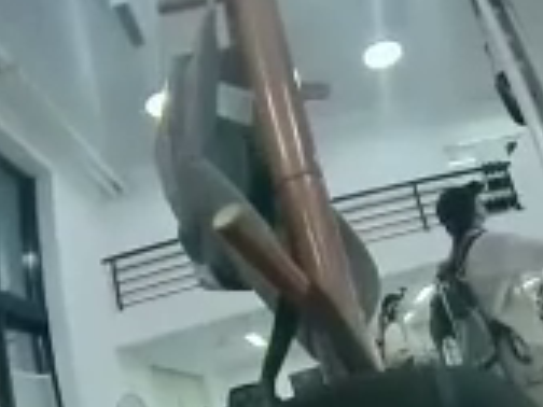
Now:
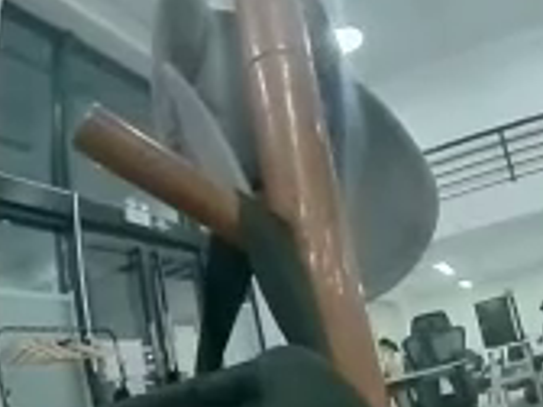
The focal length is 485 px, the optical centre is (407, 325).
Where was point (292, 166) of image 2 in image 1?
[323, 256]
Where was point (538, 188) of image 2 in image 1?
hidden
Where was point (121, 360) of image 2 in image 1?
out of view
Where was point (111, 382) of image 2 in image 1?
out of view
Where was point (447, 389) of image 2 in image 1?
out of view
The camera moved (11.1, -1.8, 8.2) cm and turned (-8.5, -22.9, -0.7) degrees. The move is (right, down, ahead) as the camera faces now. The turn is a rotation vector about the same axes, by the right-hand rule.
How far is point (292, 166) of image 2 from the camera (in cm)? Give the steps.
Same point in image 1: (323, 256)
Lens distortion: too large to triangulate
Depth by eye ~ 19.1 cm
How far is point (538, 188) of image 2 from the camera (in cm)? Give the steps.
Same point in image 1: hidden, so can't triangulate
Depth by eye ~ 538.4 cm
